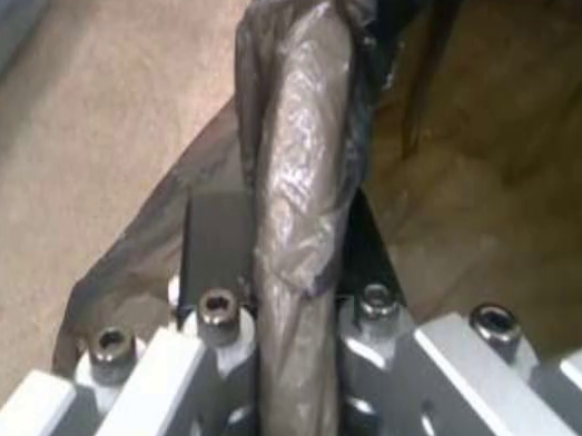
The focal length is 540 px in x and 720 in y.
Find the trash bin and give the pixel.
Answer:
(309,120)

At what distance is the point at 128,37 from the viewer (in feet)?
2.612

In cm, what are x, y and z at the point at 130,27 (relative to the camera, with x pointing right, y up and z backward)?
(-25.0, 22.1, -81.1)

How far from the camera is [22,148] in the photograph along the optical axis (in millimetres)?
644

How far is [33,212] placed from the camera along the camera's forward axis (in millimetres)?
595

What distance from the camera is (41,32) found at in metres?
0.772

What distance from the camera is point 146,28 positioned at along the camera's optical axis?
0.817 m

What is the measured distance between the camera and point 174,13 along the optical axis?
0.846 meters

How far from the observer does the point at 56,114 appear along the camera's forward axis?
2.251ft

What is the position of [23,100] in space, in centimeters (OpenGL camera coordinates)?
(-36.0, 11.7, -68.8)

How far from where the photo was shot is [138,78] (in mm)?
749
